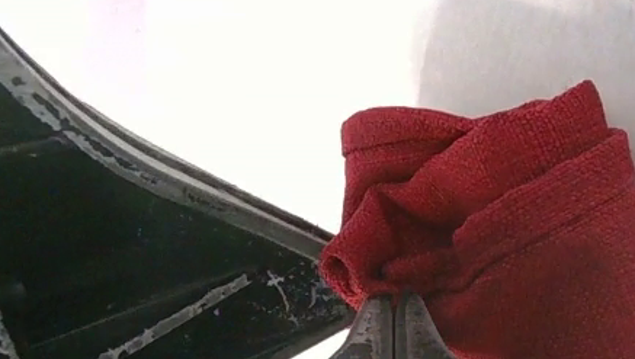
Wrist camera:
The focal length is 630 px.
### How far is the point at (624,271) from the point at (629,92)? [inches] Digits only.
1.4

### Can you see whether the point at (301,102) or the point at (474,336) is farther from the camera?
point at (301,102)

### Find the depth of the point at (461,303). [inches] Digits only.
5.0

